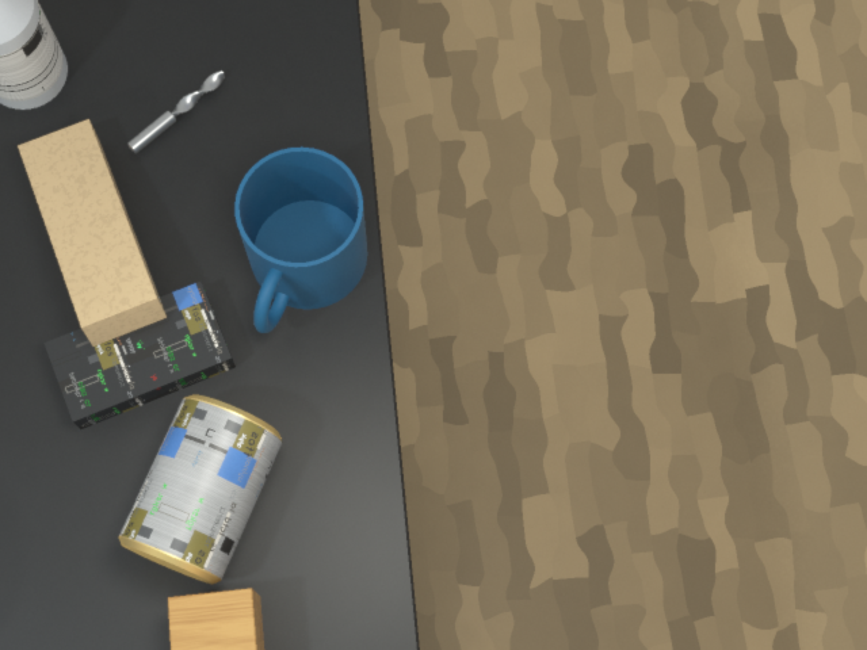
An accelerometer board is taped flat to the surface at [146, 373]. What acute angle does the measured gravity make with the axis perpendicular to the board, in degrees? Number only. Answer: 0
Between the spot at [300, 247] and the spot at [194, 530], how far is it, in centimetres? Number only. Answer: 23.6
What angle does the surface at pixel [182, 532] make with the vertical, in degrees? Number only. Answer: 78
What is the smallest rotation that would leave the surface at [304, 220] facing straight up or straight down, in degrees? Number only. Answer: 0
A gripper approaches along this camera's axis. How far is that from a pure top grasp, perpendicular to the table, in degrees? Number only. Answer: 16
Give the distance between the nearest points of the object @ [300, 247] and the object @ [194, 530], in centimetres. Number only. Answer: 5.9
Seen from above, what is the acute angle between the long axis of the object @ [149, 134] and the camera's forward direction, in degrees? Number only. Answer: 45
